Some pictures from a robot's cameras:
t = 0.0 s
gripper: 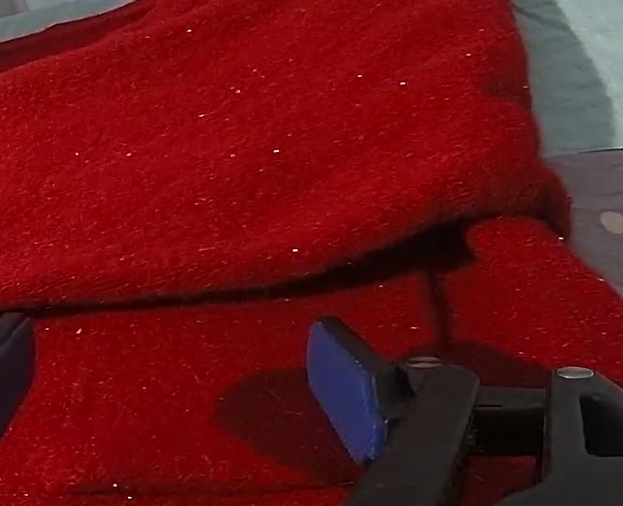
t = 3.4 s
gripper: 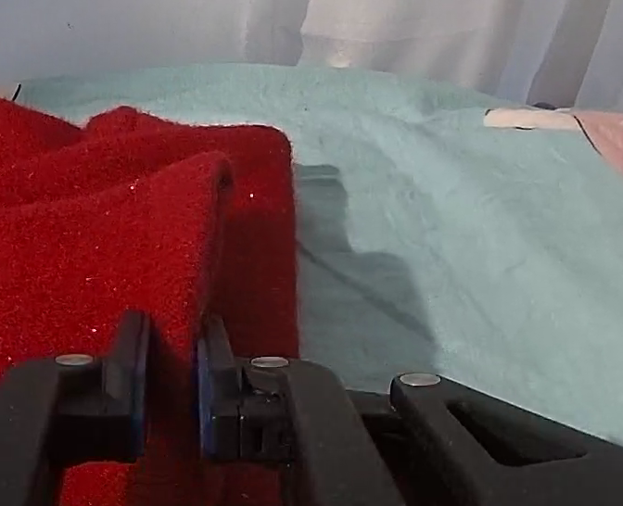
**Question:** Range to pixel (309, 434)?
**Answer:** 8.0 cm.

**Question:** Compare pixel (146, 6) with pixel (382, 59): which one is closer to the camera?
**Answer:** Pixel (146, 6).

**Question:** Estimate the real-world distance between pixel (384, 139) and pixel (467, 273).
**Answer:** 9.4 cm.

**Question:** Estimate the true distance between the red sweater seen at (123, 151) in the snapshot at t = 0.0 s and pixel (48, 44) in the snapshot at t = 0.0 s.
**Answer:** 15.5 cm.

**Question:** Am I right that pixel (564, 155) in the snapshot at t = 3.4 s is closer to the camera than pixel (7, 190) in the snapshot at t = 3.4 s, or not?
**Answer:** No.

